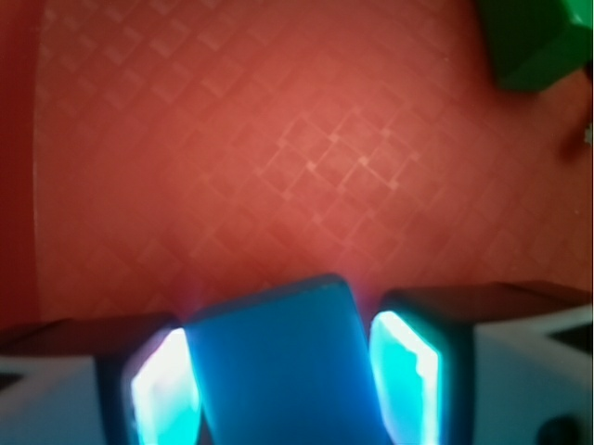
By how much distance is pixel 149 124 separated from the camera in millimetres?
86

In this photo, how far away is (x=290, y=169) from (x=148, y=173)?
0.040 metres

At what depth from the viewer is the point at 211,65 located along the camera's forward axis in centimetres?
8.7

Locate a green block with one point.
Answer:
(533, 42)

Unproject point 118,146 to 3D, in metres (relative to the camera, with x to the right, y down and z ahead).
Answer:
(-0.047, -0.023, 0.086)

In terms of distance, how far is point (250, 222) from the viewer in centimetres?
8.6

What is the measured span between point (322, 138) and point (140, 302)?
0.069m

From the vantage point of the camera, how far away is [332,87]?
8.7 cm

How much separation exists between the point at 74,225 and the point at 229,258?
0.046 metres

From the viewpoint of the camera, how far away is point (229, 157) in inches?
3.40

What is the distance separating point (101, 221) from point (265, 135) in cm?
5.3

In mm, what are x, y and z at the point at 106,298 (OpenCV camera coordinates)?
(-50, 20, 85)

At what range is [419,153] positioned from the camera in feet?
0.287

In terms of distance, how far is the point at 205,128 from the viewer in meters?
0.086

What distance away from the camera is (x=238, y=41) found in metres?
0.087
